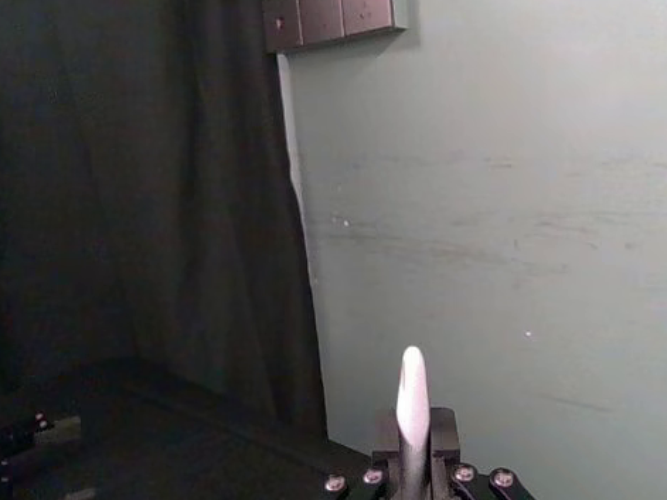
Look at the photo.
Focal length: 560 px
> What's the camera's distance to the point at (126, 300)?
94.9 centimeters from the camera.
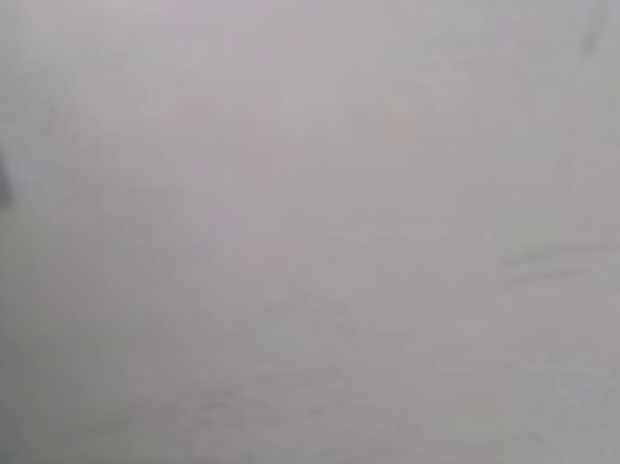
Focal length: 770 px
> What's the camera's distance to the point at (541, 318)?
67.7 centimeters from the camera.
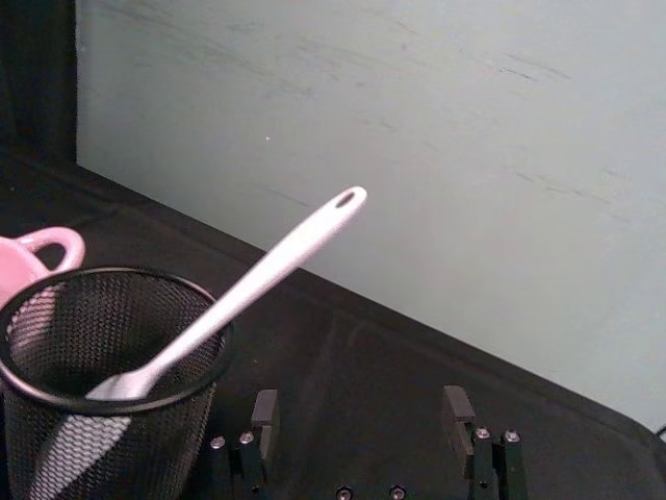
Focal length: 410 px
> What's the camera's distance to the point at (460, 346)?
41.7 centimeters from the camera.
